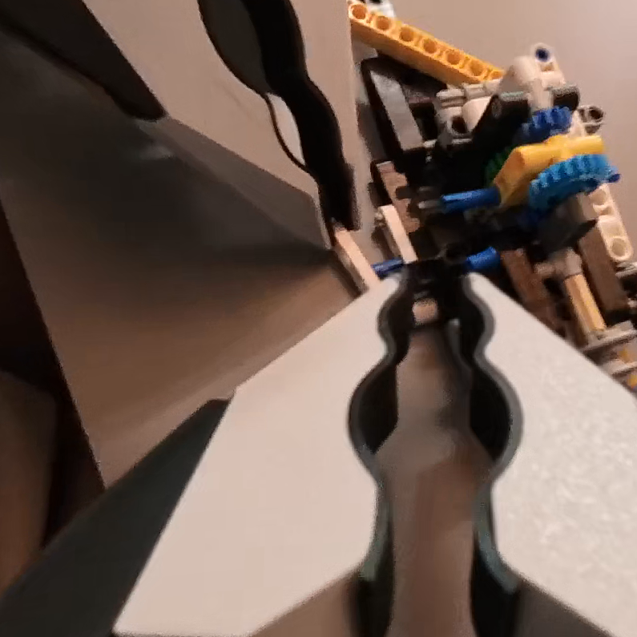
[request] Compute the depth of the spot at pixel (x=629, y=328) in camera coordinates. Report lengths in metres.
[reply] 0.156 m.
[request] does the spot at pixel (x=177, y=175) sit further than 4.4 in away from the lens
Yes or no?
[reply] Yes.
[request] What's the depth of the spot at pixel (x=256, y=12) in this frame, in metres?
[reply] 0.167 m.
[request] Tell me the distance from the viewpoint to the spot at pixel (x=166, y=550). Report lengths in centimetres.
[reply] 7.6 cm.
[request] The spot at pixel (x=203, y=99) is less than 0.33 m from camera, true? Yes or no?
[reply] Yes.
